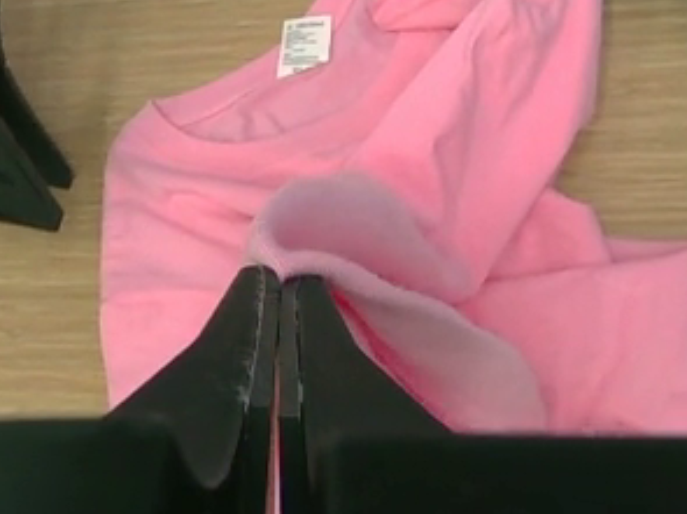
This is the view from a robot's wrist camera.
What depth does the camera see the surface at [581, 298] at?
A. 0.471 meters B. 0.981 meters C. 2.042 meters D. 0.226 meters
A
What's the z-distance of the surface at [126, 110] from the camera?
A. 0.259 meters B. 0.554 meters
B
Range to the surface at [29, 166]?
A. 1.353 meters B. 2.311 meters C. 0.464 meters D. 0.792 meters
C
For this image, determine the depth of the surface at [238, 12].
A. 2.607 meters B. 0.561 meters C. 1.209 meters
B
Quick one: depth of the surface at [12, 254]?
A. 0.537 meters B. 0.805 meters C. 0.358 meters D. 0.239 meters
A
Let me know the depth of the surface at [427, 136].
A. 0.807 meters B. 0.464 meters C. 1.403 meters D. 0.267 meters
B
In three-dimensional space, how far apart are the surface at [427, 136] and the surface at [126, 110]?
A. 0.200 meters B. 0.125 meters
A
